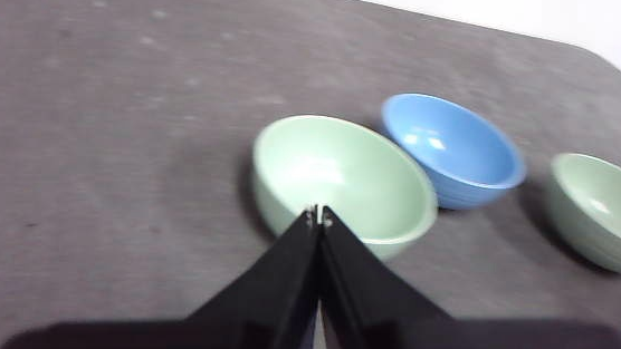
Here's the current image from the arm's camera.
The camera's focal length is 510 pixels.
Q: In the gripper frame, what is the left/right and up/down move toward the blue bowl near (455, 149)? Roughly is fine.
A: It's 144 mm to the right and 142 mm down.
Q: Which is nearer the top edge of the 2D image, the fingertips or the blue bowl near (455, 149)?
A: The blue bowl near (455, 149) is nearer the top of the 2D image than the fingertips.
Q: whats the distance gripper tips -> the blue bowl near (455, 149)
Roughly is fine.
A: Estimated at 423 mm.
